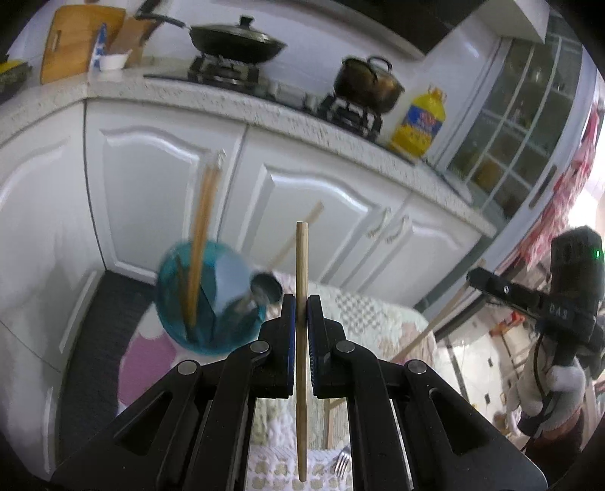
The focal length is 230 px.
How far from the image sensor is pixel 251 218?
0.592 metres

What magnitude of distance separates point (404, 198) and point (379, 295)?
448mm

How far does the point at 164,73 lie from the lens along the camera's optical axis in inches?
15.74

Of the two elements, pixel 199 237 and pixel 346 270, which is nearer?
pixel 199 237

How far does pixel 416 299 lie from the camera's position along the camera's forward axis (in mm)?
950

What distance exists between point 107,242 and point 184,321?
2.146ft

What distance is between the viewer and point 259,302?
239 millimetres

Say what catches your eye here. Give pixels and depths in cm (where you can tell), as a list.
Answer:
- wok (235, 39)
- pot (366, 85): 54.5 cm
- quilted cloth (378, 313): 46.9 cm
- yellow oil bottle (418, 125): 80.4 cm
- fork (342, 464)
- teal cup (212, 302): 26.3 cm

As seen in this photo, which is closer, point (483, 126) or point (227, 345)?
point (227, 345)

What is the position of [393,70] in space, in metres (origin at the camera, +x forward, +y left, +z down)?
(0.749, -0.418, -0.783)

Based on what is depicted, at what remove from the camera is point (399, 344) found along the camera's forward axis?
1.397 ft

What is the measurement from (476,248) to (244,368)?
0.985 m

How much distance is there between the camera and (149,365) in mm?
232

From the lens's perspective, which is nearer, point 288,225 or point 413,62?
point 288,225

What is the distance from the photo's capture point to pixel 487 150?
74.3 cm

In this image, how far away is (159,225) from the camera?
1.903 ft

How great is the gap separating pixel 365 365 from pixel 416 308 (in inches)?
43.04

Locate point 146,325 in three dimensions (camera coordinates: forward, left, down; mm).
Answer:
(269, 221, 114)
